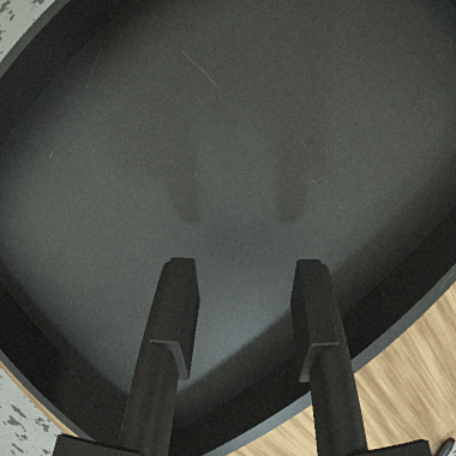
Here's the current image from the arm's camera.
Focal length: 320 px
How far is the tray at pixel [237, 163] laterally from where the fingertips are in mm? Answer in JSON. Positive means right. -> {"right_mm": -4}
Estimate the camera's range to the tray. Use mm. Answer in JSON. -> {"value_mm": 138}
Right or left: which way to slide the gripper toward the plug? Answer in JSON. -> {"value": "right"}
How far away along the pointing direction is the spot at pixel [89, 70] from the gripper fingertips in mm? Answer in JSON. -> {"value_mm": 71}
Checking: how far is the plug from my camera right now in mm? Answer in JSON. -> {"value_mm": 160}
How far left/right must the TCP travel to sit in line with the spot at pixel [89, 70] in mm? Answer in JSON. Count right as positive. -> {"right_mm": -77}
